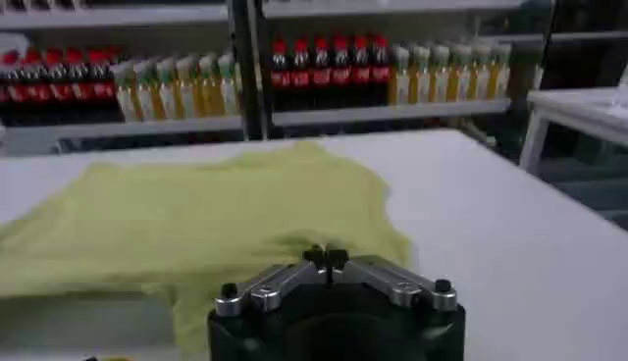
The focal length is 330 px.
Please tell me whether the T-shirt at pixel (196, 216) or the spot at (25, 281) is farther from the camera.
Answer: T-shirt at pixel (196, 216)
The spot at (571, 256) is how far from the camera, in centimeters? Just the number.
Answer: 34.4
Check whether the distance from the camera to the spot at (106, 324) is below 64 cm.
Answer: yes
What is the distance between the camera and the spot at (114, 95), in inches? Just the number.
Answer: 45.0
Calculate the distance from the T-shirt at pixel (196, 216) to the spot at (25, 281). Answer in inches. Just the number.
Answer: 7.3
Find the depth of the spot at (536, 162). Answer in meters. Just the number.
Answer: 1.107
